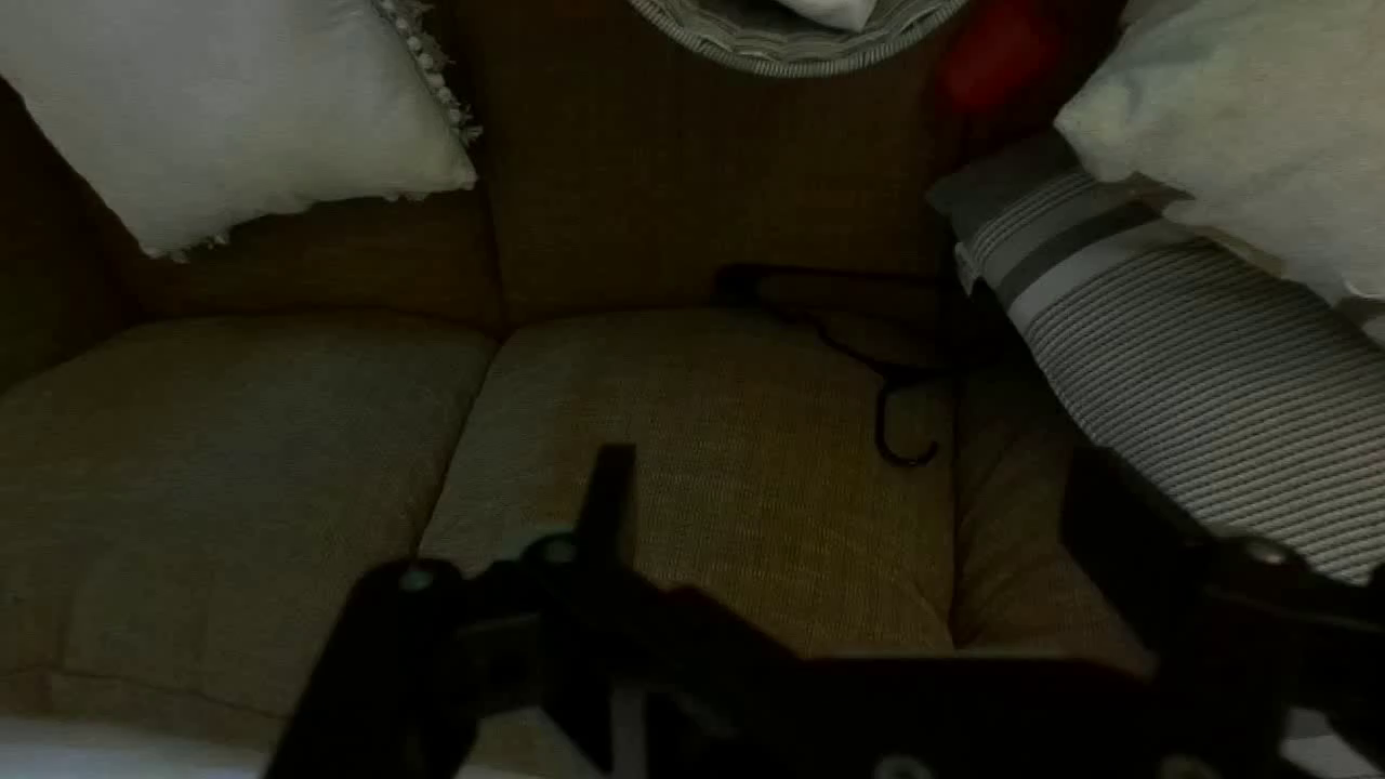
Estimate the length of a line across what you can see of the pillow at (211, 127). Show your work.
Real span ≈ 42.2 cm
Opposite edges: (40, 127), (458, 127)
Apparent span = 458 - 40 = 418 px
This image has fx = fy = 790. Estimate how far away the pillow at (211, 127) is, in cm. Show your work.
Depth = focal length · real span / apparent span = 790 · 42.2 / 418 = 79.8 cm
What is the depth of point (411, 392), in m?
0.898
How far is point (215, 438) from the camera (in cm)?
84.9
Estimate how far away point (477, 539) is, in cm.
73.7
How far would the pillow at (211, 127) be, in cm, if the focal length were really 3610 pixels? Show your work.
Depth = focal length · real span / apparent span = 3610 · 42.2 / 418 = 364.5 cm
